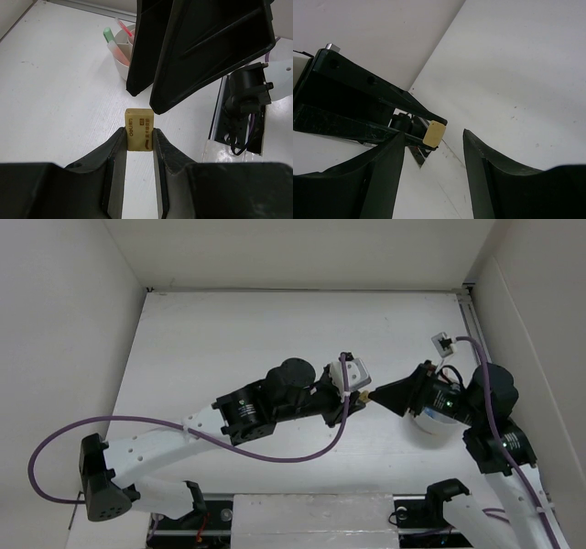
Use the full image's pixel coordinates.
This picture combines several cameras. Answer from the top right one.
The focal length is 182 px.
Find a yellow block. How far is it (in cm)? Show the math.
Pixel: (434, 133)
Opposite edges: (429, 146), (439, 122)
Size in pixels = √((439 - 429)² + (146 - 122)²) = 26 px
Physical size ≈ 2.3 cm
Depth = focal length × physical size / size in pixels = 182 × 2.3 / 26 = 16.1 cm
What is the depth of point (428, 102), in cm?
72.7
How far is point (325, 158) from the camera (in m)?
0.887
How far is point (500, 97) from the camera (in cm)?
48.9
